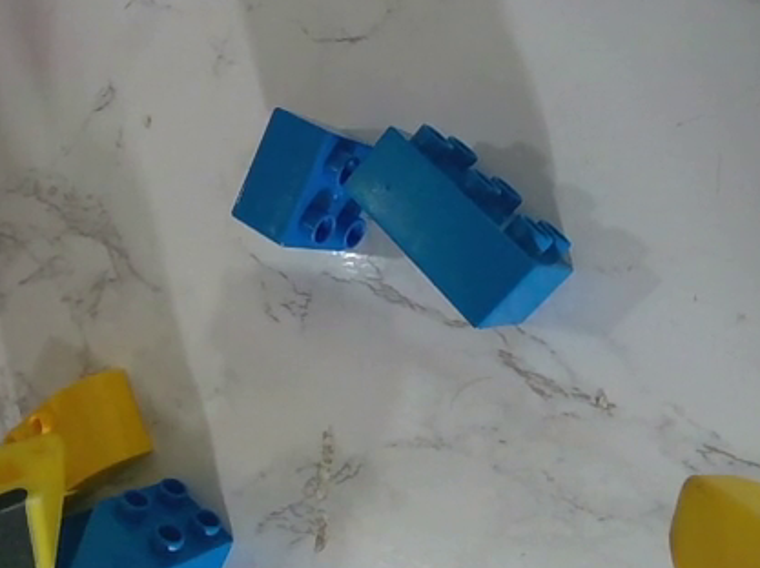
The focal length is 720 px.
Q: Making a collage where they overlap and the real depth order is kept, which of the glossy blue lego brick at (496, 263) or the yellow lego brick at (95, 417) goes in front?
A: the glossy blue lego brick
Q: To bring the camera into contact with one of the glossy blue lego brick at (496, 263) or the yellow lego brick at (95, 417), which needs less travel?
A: the glossy blue lego brick
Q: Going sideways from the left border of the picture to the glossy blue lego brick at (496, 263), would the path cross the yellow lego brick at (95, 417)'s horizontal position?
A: yes
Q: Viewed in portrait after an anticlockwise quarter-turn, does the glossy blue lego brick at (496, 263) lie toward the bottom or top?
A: top
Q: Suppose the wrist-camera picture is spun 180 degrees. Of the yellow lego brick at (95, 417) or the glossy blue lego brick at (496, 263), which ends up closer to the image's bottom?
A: the glossy blue lego brick
